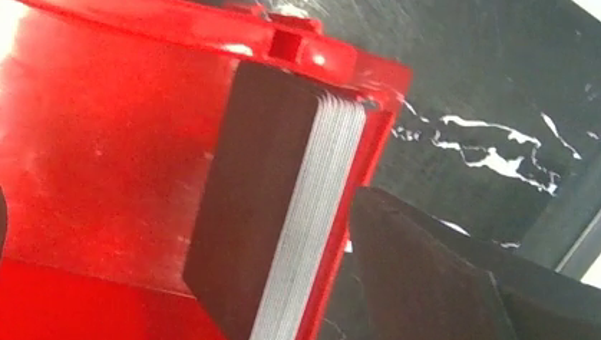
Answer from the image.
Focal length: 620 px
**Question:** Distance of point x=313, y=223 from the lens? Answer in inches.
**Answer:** about 7.5 in

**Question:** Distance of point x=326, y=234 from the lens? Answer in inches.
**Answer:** about 7.6 in

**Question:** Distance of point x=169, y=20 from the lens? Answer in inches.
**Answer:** about 5.7 in

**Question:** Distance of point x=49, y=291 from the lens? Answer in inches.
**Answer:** about 8.4 in

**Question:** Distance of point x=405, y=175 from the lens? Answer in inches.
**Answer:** about 10.0 in

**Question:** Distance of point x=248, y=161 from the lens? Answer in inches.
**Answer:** about 8.2 in

